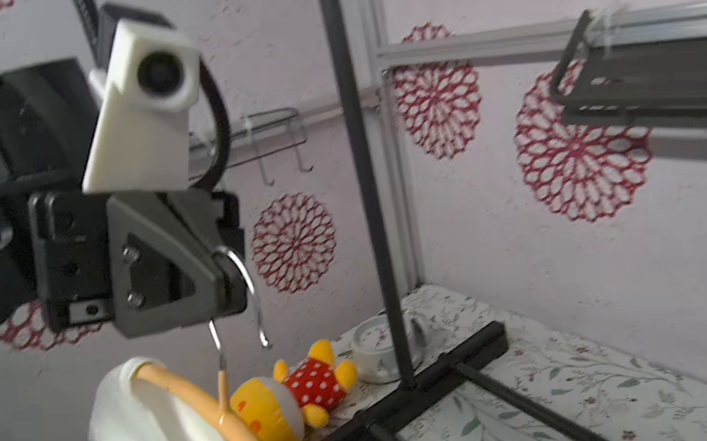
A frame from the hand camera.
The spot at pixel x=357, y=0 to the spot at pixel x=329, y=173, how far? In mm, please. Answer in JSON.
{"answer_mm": 278}
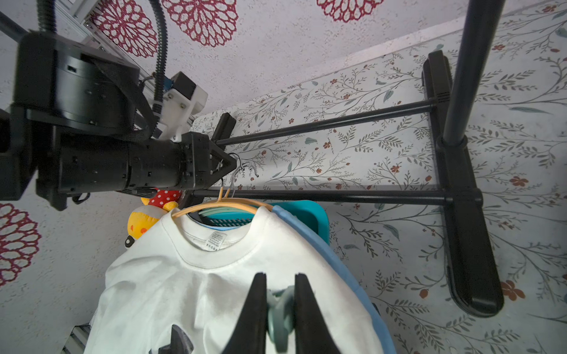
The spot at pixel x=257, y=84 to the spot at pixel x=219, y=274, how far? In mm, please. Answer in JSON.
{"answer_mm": 586}
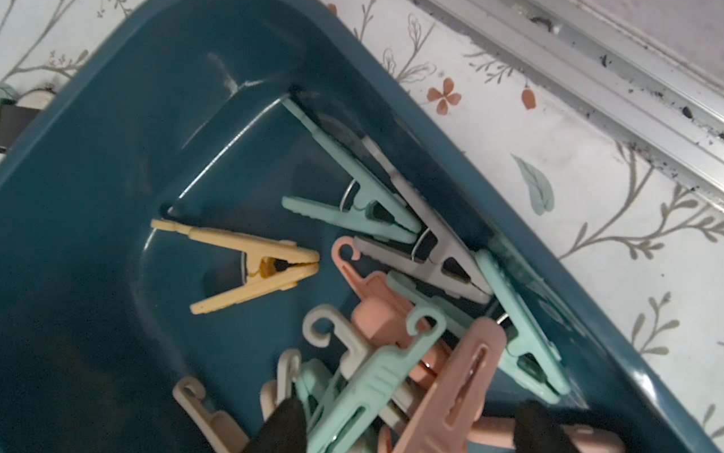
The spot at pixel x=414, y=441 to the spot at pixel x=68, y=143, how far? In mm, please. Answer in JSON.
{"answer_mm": 144}
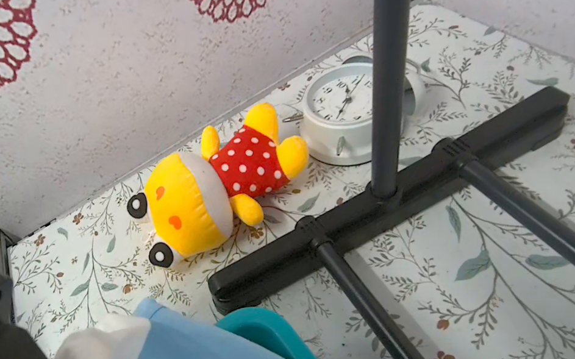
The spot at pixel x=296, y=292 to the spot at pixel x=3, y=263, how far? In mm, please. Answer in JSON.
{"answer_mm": 433}
